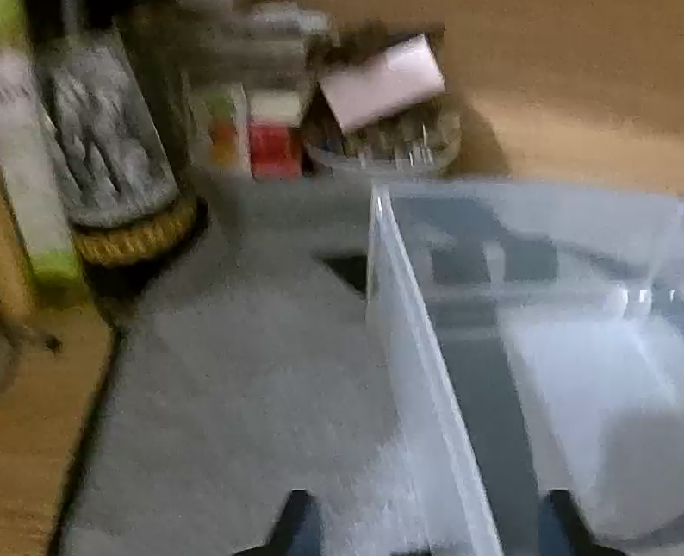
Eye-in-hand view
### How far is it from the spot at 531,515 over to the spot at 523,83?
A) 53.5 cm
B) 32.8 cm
B

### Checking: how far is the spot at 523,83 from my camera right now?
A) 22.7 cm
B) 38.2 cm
B

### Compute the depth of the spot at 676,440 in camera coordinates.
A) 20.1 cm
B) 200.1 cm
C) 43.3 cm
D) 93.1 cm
A

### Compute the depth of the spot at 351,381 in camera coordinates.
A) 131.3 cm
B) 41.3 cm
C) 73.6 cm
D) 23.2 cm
D

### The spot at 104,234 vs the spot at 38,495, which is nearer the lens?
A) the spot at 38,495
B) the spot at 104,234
A

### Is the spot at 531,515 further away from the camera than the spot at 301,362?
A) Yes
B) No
B

